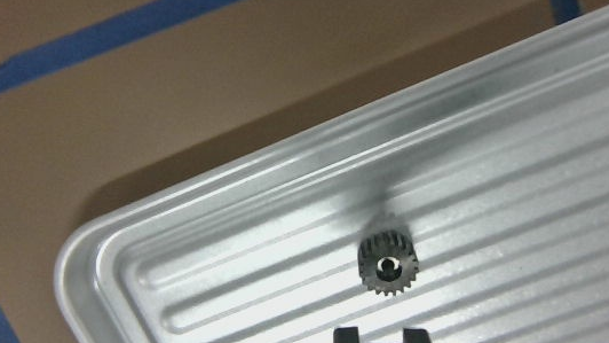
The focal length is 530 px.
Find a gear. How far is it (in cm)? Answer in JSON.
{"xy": [388, 262], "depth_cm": 19.0}
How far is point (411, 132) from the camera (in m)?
0.186
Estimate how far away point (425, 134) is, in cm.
18.7
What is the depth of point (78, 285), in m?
0.196
